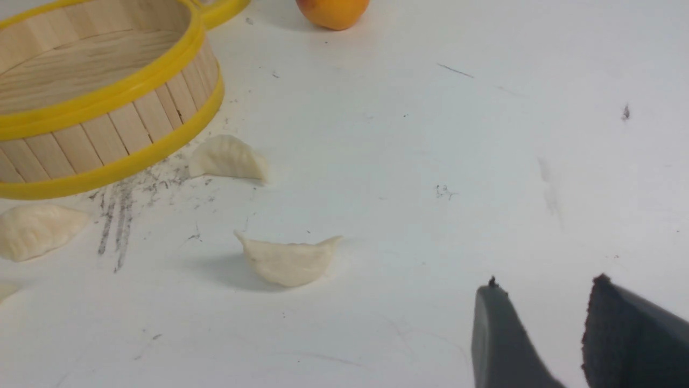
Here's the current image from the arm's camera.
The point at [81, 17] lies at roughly 47 cm from the camera.
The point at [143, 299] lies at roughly 28 cm from the camera.
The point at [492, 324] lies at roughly 9 cm from the camera.
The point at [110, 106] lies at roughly 33 cm from the camera.
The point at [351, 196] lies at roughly 32 cm from the camera.
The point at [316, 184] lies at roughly 34 cm from the camera.
